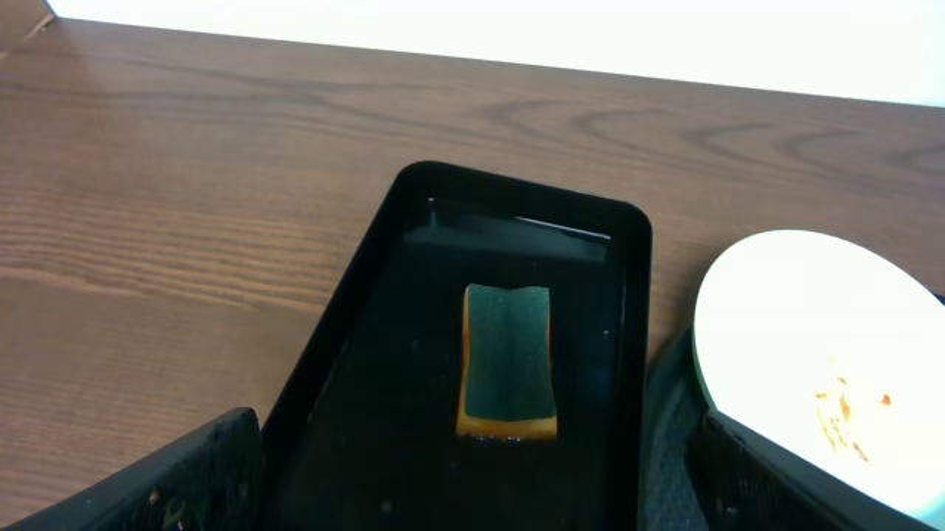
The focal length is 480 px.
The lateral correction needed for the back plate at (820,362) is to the right.
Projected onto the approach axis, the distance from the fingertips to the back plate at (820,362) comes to 173 mm.
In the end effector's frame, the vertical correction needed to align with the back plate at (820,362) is 114 mm down.
